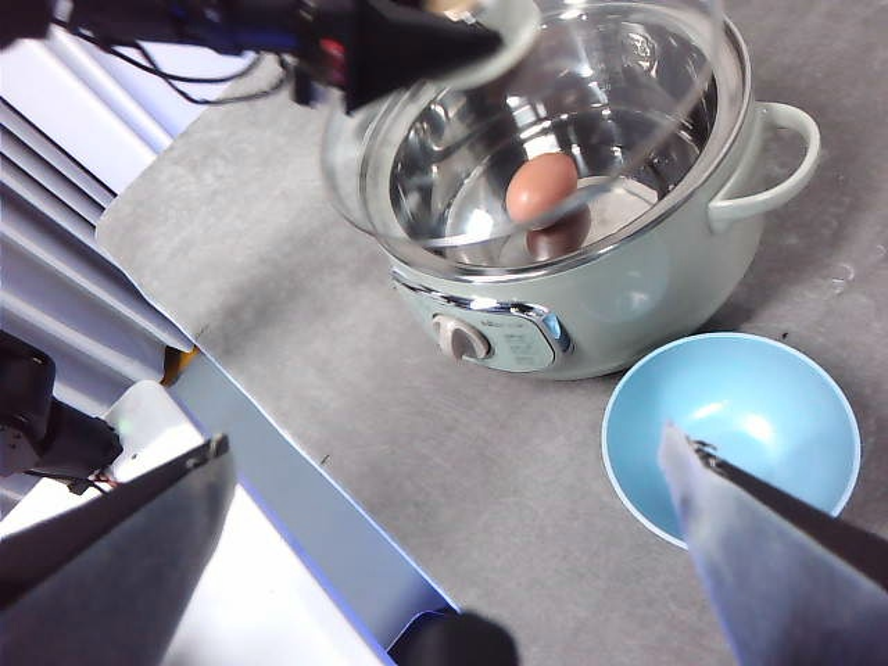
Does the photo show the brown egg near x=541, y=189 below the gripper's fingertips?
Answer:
No
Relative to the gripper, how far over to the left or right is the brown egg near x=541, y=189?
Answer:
Right: 2.3 inches
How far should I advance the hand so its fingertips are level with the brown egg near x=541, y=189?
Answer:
12.0 inches
